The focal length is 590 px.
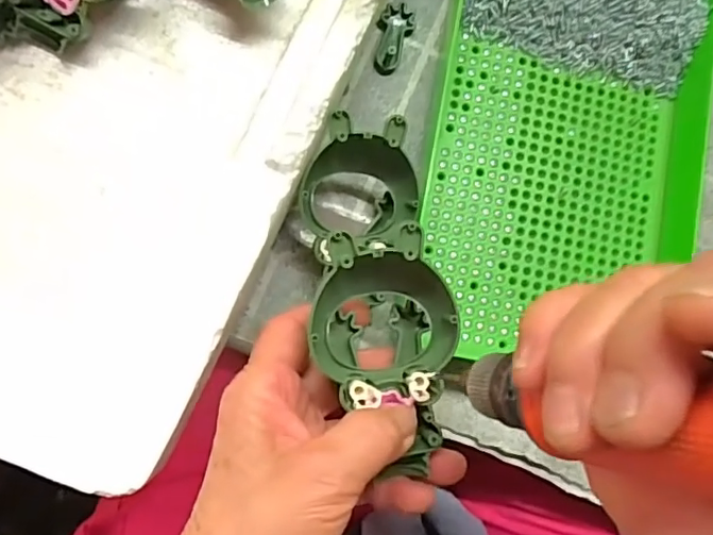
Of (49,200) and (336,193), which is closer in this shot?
(49,200)

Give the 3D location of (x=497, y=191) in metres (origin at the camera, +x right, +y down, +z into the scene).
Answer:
(0.078, -0.042, 0.335)

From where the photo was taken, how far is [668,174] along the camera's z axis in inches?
13.76

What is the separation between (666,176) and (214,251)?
0.26 m

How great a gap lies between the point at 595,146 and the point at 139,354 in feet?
0.89

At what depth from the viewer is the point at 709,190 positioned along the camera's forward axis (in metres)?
0.36

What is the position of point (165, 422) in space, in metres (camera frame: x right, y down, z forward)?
(-0.080, 0.065, 0.242)

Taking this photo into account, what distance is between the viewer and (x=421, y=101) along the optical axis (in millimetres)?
345

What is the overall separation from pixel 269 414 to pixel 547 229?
0.636 feet

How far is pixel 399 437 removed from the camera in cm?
22.8

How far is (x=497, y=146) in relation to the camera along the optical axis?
1.109 feet

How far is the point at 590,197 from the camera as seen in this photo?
1.124 feet

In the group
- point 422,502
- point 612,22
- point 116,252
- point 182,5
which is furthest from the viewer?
point 612,22

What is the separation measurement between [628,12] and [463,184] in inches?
5.24

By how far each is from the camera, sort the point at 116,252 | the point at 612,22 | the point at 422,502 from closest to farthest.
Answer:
1. the point at 422,502
2. the point at 116,252
3. the point at 612,22

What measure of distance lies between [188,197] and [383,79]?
0.14m

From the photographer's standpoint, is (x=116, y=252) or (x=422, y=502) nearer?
(x=422, y=502)

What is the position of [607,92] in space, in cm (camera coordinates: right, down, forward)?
(14.5, -10.1, 35.3)

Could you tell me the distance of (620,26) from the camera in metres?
0.34

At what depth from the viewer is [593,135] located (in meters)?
0.35

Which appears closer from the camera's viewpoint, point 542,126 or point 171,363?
point 171,363

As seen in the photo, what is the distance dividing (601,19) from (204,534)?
330mm

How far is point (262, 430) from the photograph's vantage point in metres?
0.22
